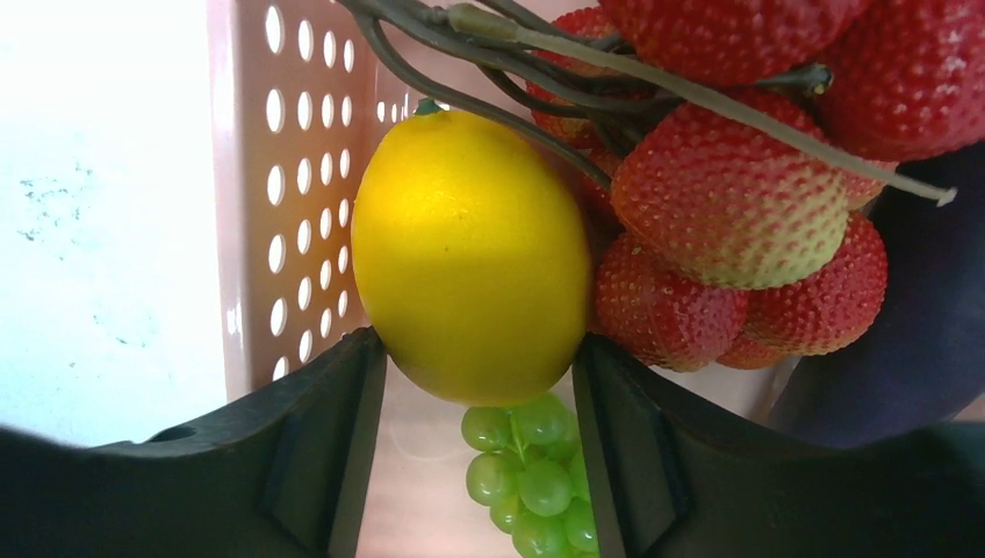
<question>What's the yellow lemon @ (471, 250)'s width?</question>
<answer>~5.9 centimeters</answer>
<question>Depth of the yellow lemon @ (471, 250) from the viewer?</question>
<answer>~11.3 centimeters</answer>
